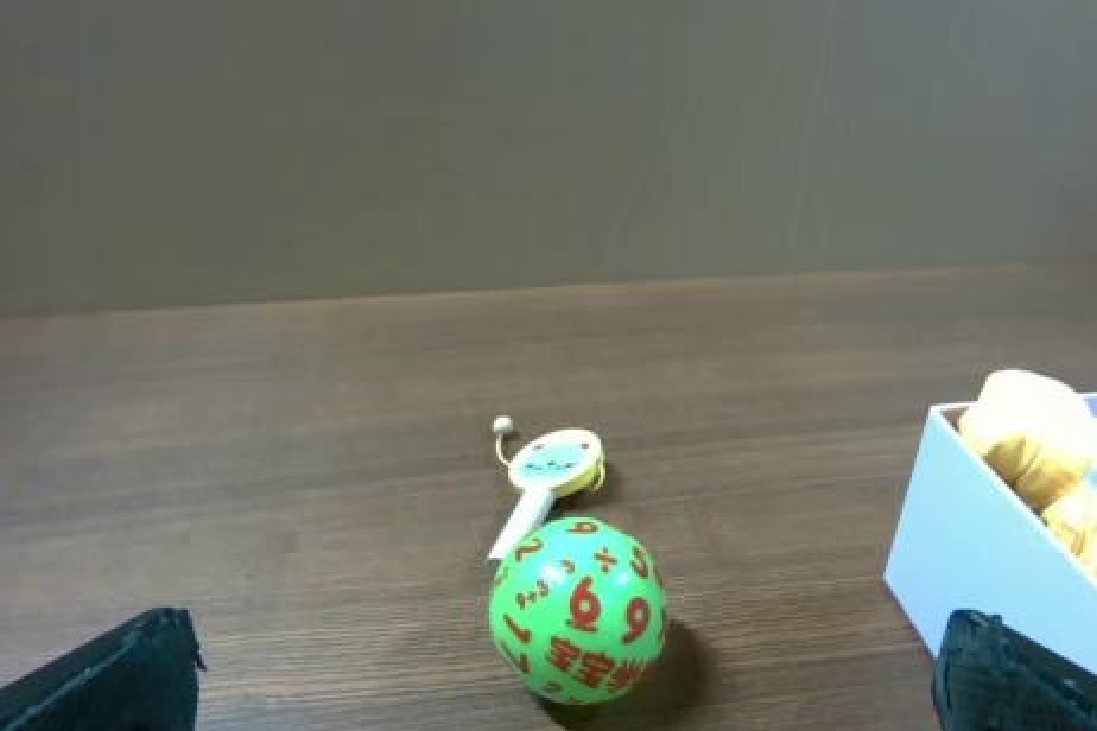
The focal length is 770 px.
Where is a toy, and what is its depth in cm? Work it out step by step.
Pixel: (578, 589)
Endpoints: (515, 545), (642, 673)
Size in the image = sqrt((642 - 515)^2 + (673 - 545)^2) = 180 px
True size: about 6.2 cm
Distance = focal length * true size / size in the image = 770 * 6.2 / 180 = 26.5 cm
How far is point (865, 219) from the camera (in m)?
0.64
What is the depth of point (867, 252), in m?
0.66
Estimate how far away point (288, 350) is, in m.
0.54
